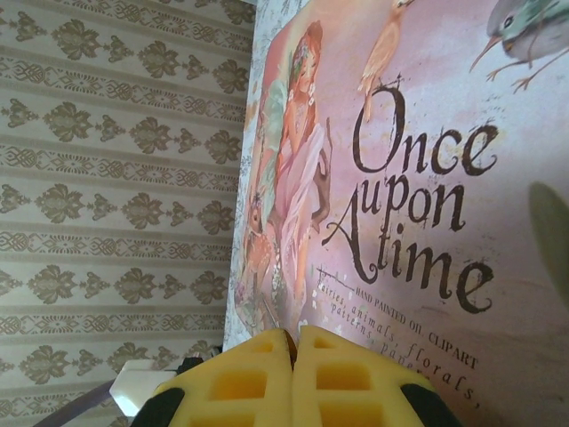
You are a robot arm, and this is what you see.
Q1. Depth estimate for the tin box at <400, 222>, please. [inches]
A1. approximately 3.9 inches

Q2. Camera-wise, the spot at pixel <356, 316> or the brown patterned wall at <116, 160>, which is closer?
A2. the spot at pixel <356, 316>

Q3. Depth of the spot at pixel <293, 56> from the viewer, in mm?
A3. approximately 175 millimetres

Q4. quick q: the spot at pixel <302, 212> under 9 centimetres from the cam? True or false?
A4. false

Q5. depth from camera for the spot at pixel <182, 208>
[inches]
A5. approximately 26.5 inches

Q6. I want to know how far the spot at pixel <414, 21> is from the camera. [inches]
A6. approximately 4.0 inches

